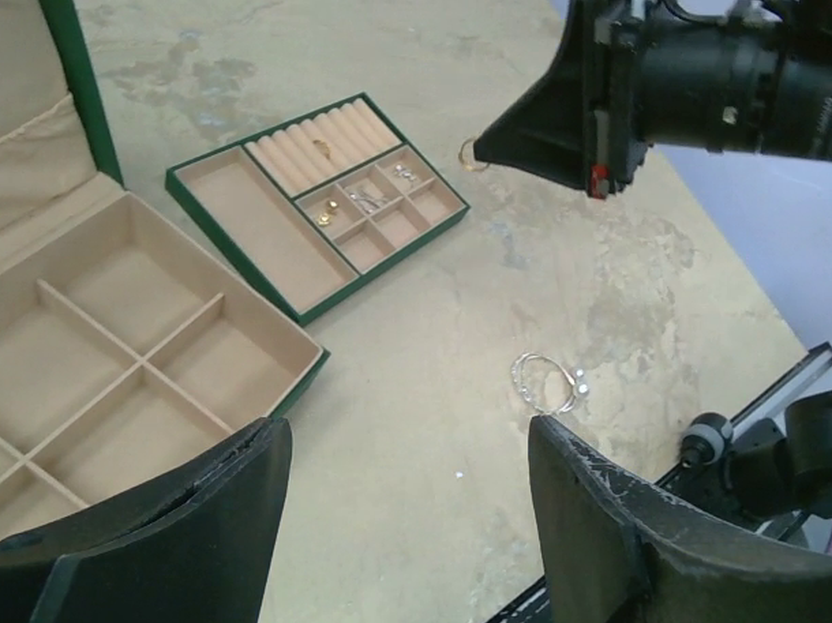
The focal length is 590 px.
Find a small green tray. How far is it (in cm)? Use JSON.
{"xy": [307, 248], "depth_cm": 48.0}
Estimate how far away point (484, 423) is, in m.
0.483
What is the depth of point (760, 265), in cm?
76.5
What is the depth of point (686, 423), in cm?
58.2
